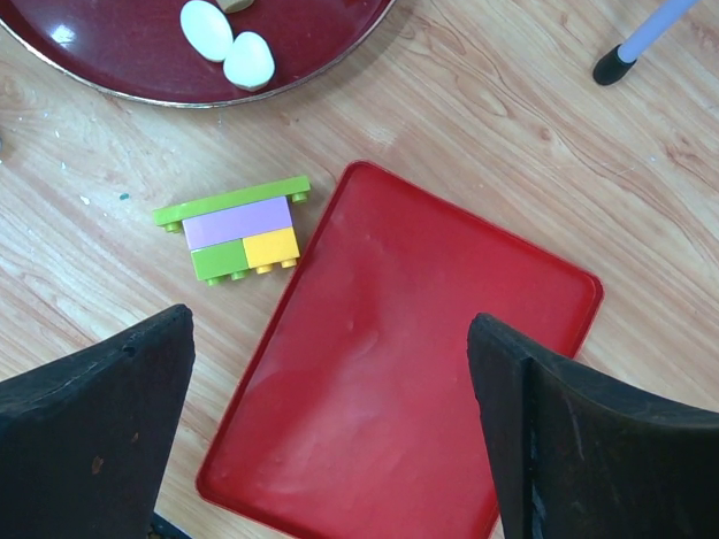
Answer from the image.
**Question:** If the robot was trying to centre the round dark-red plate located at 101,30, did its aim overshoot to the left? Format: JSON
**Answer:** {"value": "no"}

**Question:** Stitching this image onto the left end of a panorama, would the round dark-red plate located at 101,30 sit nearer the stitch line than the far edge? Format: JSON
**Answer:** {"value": "no"}

